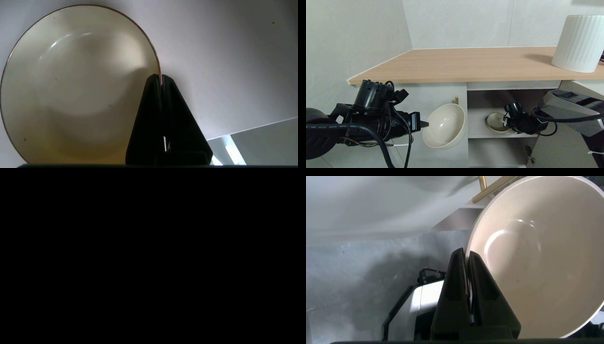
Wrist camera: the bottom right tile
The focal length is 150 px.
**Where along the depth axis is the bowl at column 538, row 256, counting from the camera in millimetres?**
185 mm

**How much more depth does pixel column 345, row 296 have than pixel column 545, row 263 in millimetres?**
414 mm

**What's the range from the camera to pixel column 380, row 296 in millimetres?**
656 mm

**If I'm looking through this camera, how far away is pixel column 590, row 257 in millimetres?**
155 mm

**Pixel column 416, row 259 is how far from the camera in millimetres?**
734 mm

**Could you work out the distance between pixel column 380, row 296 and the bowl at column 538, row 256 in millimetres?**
655 mm

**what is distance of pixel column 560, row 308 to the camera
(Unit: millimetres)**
166 mm

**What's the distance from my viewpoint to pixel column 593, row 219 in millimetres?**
143 mm

